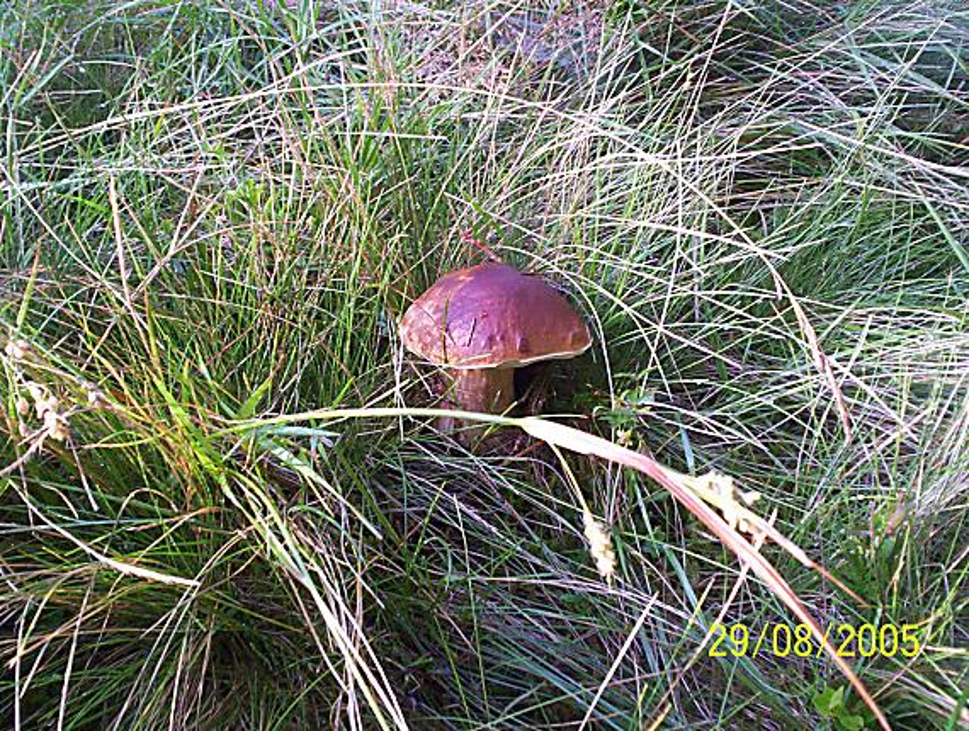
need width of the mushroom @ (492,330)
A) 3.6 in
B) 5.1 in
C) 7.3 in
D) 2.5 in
B)
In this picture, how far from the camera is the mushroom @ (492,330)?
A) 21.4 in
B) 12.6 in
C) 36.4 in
C)
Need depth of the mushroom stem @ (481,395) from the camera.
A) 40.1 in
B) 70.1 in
A)
